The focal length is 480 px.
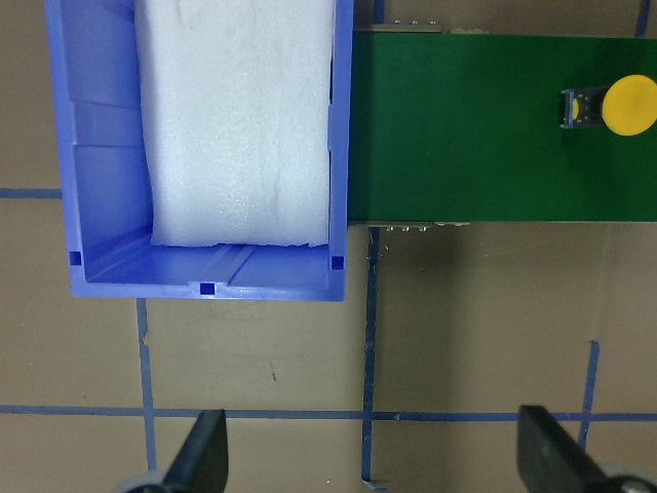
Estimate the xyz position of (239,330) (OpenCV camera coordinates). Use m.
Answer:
(-0.096, 0.086, 0.502)

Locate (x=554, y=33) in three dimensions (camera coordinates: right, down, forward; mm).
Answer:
(208, -200, 442)

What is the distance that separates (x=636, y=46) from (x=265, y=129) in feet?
1.02

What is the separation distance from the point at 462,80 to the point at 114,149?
0.29 meters

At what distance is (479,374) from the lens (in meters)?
0.51

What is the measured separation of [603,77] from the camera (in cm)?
38.4

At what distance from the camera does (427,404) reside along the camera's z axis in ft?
1.70

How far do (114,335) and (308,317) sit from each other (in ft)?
0.68

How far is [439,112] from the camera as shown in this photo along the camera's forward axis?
38.8 cm

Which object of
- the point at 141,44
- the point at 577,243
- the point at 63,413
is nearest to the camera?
the point at 141,44

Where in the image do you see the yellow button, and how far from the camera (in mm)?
[626, 106], 311 mm

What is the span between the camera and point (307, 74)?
0.42m

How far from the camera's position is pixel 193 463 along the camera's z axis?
0.12 meters

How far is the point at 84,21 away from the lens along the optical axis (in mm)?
341

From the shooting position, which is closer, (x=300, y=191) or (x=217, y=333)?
(x=300, y=191)

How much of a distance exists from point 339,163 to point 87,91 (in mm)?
192

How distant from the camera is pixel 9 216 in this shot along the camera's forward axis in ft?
1.56

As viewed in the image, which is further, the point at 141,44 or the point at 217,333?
the point at 217,333
